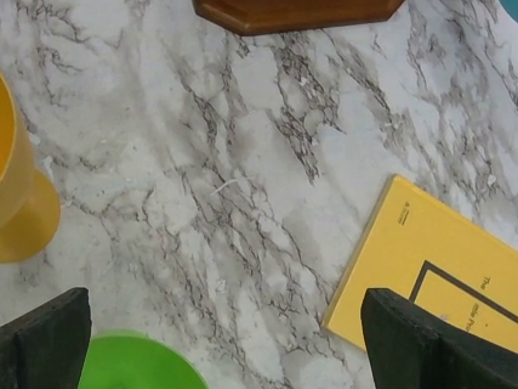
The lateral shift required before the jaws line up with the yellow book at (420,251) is 156 mm to the right.
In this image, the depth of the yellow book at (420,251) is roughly 407 mm.
